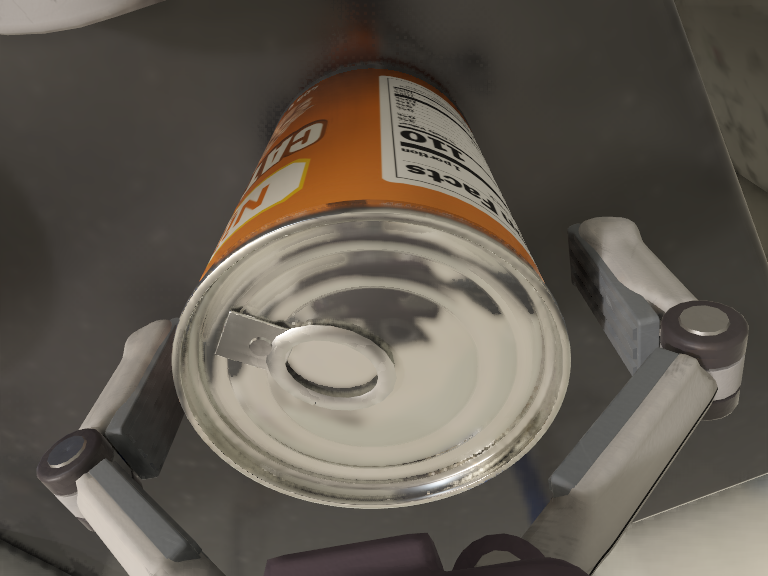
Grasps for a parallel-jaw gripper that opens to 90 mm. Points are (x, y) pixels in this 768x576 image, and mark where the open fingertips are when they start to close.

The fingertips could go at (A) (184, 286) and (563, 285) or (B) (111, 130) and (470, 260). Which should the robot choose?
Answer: A

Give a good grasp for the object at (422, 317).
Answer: [[185, 295], [562, 294]]

